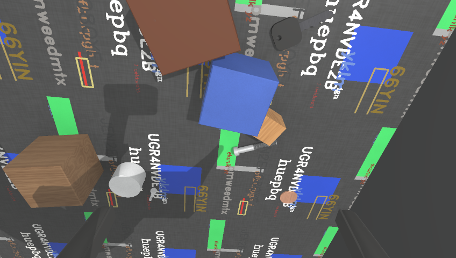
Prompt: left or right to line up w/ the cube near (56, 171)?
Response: left

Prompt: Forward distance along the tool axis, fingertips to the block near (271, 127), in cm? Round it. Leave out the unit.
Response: 12

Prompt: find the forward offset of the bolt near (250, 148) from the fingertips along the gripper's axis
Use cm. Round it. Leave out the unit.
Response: 14

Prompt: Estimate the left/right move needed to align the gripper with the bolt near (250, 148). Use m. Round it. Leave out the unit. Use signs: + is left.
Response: -0.02

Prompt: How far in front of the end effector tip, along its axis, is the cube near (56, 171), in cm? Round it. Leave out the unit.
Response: 9

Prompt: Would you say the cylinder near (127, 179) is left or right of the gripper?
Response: left

